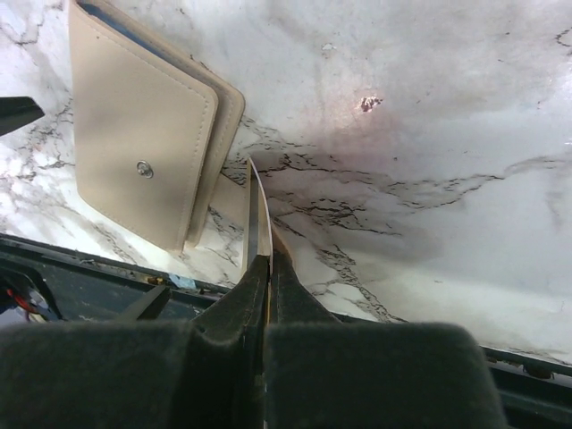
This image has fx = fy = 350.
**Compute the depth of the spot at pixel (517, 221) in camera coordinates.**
approx. 12 cm

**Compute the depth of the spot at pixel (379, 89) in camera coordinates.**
approx. 11 cm

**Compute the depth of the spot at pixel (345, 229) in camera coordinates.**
approx. 15 cm

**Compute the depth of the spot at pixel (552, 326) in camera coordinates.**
approx. 13 cm

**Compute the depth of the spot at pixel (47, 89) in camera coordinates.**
approx. 19 cm

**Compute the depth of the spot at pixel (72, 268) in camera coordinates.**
approx. 32 cm

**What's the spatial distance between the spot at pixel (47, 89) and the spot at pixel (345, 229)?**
approx. 18 cm

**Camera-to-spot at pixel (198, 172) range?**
approx. 15 cm

